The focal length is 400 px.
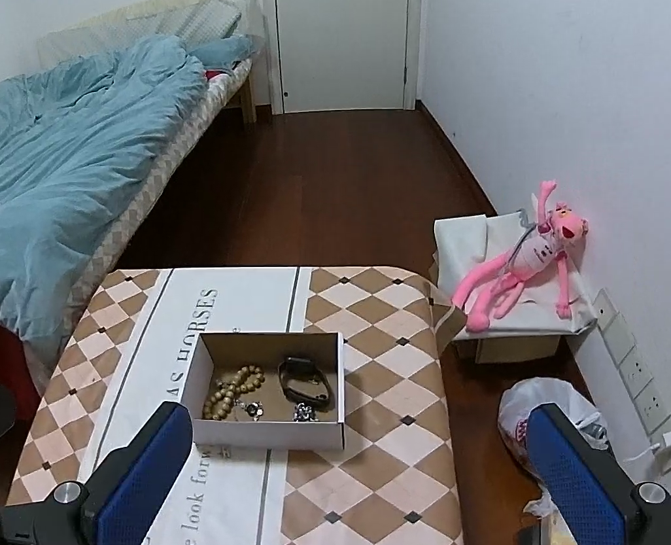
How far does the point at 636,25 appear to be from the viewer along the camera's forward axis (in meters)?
0.517

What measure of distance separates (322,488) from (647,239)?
2.380ft

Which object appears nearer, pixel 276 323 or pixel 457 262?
pixel 276 323

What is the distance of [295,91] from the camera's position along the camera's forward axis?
2374mm

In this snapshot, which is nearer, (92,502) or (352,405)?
(92,502)

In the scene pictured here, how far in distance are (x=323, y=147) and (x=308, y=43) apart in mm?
737

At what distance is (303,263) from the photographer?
1363 millimetres

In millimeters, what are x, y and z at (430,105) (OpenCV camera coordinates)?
(549, -991, 2197)

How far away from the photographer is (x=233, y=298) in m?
0.609

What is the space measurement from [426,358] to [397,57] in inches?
88.97

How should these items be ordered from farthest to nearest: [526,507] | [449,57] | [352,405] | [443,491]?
[449,57]
[526,507]
[352,405]
[443,491]

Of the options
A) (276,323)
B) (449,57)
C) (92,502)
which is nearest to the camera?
(92,502)

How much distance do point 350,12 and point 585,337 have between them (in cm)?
213.5

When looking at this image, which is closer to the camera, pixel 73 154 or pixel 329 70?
pixel 73 154

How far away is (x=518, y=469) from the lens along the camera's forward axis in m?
0.776

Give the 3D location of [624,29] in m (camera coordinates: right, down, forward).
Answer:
(0.582, -0.516, 0.557)

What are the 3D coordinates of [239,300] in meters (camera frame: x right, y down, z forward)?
(-0.148, 0.042, 0.606)

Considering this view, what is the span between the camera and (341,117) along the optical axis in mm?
2397

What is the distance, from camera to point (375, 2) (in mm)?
1982

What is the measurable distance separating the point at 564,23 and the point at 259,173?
1.458m

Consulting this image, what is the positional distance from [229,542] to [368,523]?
14.8 cm

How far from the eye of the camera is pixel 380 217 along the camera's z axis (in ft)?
5.096

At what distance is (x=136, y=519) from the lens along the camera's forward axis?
7.0 centimetres
